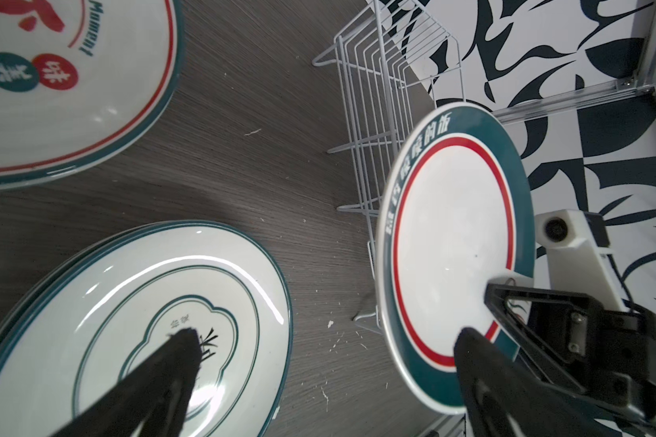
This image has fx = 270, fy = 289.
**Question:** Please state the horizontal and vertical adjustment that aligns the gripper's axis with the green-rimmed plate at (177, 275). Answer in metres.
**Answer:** left: 0.094 metres, down: 0.035 metres

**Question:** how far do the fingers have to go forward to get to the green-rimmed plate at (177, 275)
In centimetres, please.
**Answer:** 7.1 centimetres

